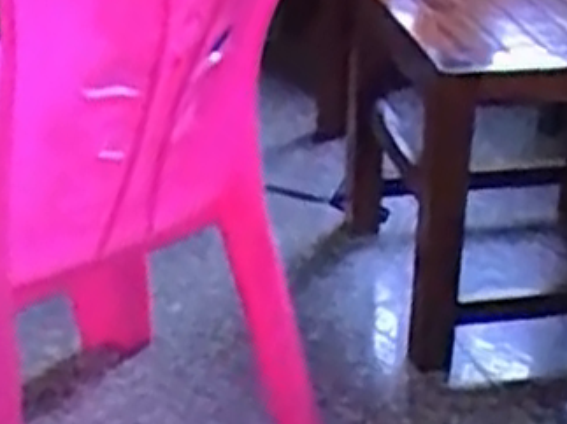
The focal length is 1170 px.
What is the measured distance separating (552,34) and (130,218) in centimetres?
68.9

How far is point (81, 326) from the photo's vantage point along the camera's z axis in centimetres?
145.0

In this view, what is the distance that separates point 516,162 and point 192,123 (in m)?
0.949

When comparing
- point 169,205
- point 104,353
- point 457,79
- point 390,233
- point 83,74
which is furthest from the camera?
point 390,233

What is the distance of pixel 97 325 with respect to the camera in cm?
143.5

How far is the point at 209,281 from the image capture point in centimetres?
159.5

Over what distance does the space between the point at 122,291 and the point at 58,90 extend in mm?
676

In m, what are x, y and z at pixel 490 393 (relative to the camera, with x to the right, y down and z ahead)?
(0.240, 0.211, 1.344)

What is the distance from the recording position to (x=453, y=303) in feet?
4.736

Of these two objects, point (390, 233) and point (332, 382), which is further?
point (390, 233)

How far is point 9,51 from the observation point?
0.724 meters

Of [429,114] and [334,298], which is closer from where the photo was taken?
[429,114]

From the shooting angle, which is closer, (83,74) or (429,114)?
(83,74)

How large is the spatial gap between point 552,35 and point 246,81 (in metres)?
0.588

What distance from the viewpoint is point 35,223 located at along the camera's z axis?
2.679 ft

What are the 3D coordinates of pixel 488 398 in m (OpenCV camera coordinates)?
(0.238, 0.217, 1.342)

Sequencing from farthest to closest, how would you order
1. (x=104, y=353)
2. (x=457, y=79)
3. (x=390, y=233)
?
(x=390, y=233)
(x=104, y=353)
(x=457, y=79)

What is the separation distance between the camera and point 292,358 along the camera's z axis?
1120 mm

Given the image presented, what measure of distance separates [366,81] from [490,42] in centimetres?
28.8

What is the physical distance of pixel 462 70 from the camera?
4.185 feet

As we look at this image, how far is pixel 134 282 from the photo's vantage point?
54.76 inches

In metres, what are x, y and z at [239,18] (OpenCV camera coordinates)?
(-0.031, -0.138, 0.832)

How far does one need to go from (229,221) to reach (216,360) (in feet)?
1.543
